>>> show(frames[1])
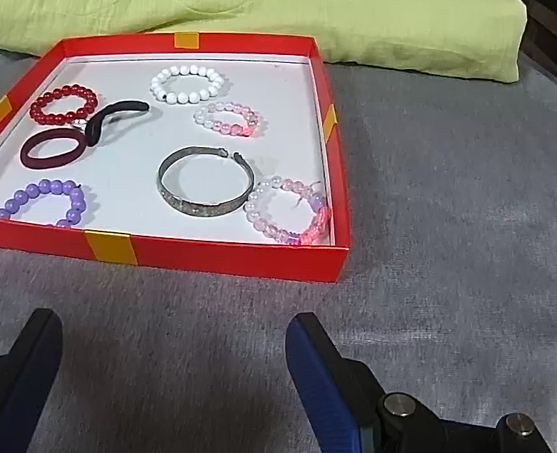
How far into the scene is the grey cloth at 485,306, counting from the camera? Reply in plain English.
24.8 cm, roughly.
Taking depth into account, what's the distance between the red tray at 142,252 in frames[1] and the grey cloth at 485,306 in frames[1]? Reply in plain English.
roughly 20.7 cm
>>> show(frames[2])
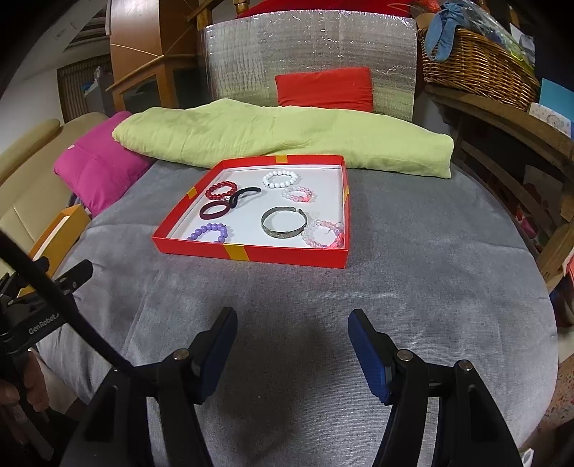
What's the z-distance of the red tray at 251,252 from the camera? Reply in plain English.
I'd estimate 25.1 cm.
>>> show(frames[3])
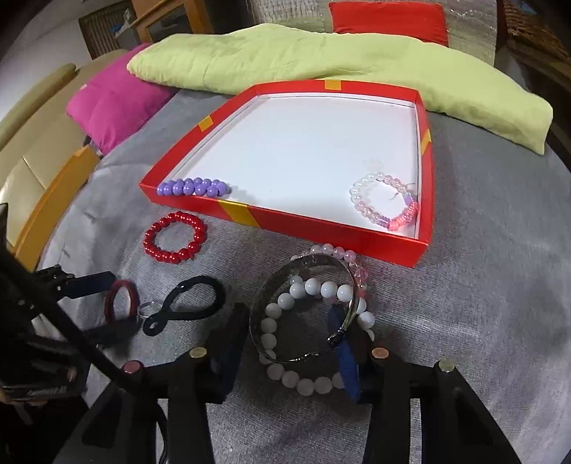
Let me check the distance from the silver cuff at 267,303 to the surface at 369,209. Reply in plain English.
Roughly 9.9 cm in a straight line.
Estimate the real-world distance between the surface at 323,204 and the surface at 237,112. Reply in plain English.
Best guess: 24.4 cm.
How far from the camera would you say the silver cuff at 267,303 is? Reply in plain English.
Roughly 13.3 cm.
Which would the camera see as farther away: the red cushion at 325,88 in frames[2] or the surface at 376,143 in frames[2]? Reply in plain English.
the red cushion at 325,88 in frames[2]
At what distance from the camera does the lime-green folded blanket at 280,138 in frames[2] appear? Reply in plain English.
That's 43.5 cm.
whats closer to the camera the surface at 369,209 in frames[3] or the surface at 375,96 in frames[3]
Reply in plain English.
The surface at 369,209 in frames[3] is closer to the camera.
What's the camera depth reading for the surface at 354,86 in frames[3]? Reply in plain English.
27.7 cm or so.
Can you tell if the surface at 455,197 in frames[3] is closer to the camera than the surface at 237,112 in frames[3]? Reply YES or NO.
YES
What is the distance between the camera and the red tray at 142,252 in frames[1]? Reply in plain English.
22.9 cm, roughly.
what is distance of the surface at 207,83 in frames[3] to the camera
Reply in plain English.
Close to 36.2 cm.
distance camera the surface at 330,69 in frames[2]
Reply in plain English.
70.2 cm from the camera.
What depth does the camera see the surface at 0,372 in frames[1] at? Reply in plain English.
It's about 7.6 cm away.
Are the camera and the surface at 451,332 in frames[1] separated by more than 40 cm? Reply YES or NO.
NO
